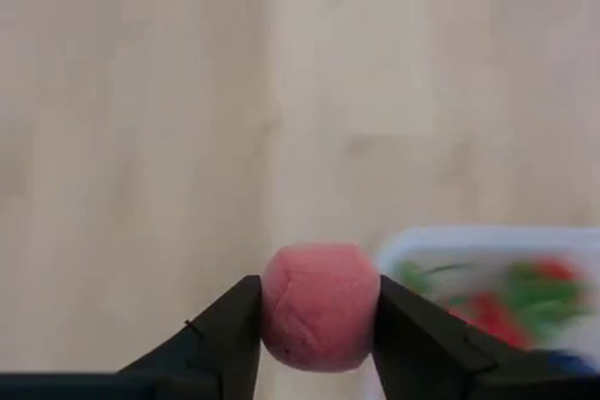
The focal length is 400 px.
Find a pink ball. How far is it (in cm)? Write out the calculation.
Position in the image: (320, 306)
Edge pixels: (320, 243), (320, 372)
Apparent size = 372 − 243 = 129 px
True size ≈ 3.0 cm
Depth = focal length × true size ÷ apparent size = 400 × 3.0 ÷ 129 = 9.3 cm
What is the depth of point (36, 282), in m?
0.223
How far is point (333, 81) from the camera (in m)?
0.232
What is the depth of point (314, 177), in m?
0.228
